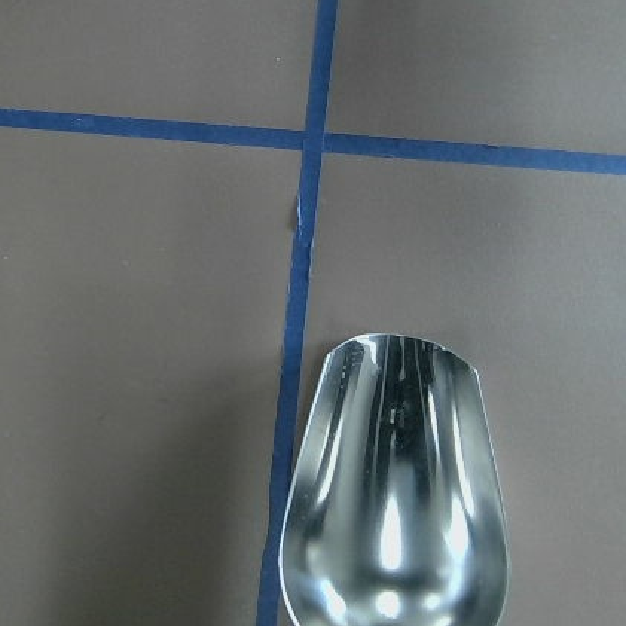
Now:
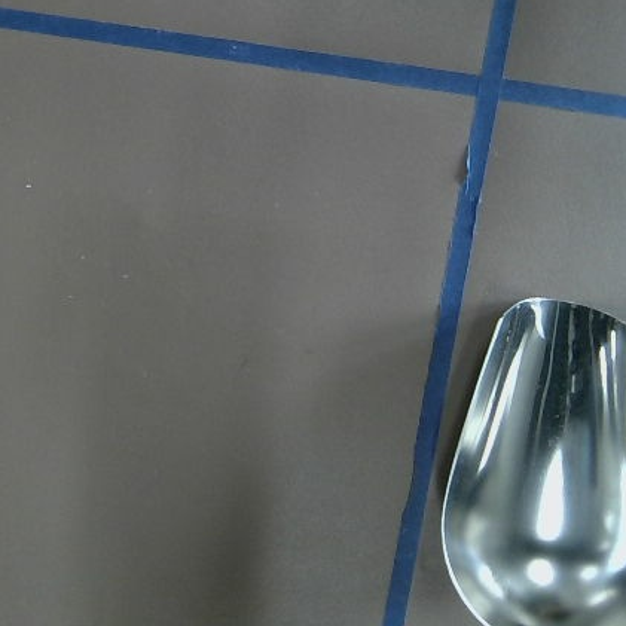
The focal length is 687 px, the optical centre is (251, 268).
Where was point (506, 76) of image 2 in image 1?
[327, 130]
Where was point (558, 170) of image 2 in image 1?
[381, 213]
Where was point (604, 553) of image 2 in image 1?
[444, 579]
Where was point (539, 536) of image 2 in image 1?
[383, 565]
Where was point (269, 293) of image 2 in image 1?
[122, 347]
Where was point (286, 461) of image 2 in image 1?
[146, 511]
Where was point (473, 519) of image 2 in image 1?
[318, 555]
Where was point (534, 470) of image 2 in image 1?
[374, 502]
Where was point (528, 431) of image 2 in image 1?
[365, 465]
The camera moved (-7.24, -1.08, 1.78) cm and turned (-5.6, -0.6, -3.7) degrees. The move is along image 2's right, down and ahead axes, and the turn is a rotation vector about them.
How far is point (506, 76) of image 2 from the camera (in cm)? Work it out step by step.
Same point in image 1: (327, 130)
Lens distortion: small
With the camera's turn undone = (327, 130) rotated by (5.6, 0.6, 3.7) degrees = (347, 64)
Parallax in x = 347 - 506 = -159 px
Pixels from centre = 347 - 251 = 96 px
Depth = (focal length * move right - pixels from centre * move ahead) / parallax = (687 * (-7.24) - 96 * 1.78) / (-159) = (-4973.88 - 170.88) / (-159) = -5144.76 / (-159) = 32.4 cm
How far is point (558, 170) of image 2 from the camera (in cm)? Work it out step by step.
Same point in image 1: (381, 213)
Lens distortion: small
With the camera's turn undone = (381, 213) rotated by (5.6, 0.6, 3.7) degrees = (396, 153)
Parallax in x = 396 - 558 = -162 px
Pixels from centre = 396 - 251 = 145 px
Depth = (focal length * move right - pixels from centre * move ahead) / parallax = (687 * (-7.24) - 145 * 1.78) / (-162) = (-4973.88 - 258.1) / (-162) = -5231.98 / (-162) = 32.3 cm
